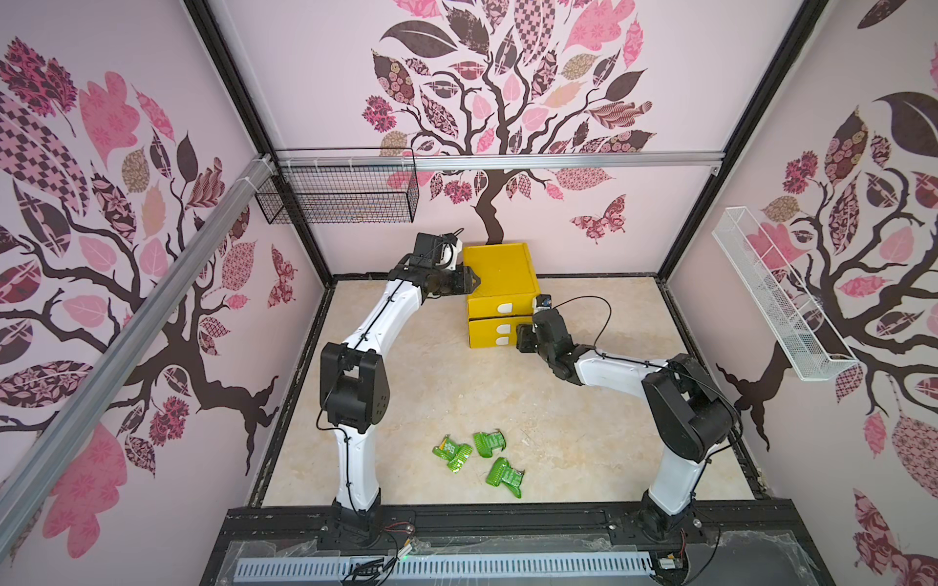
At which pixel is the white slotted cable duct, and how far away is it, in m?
(351, 569), 0.731 m
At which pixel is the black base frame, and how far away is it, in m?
(754, 543), 0.733 m
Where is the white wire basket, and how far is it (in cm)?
(814, 346), 66.4 cm
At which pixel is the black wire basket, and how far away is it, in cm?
(304, 187), 106.7 cm
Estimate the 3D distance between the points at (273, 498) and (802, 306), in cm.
121.9
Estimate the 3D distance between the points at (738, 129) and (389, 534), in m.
1.245
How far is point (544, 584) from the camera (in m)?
0.699
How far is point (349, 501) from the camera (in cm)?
63.2
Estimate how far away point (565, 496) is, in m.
0.793
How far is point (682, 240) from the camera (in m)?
1.133
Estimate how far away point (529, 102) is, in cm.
86.1
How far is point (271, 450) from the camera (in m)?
0.915
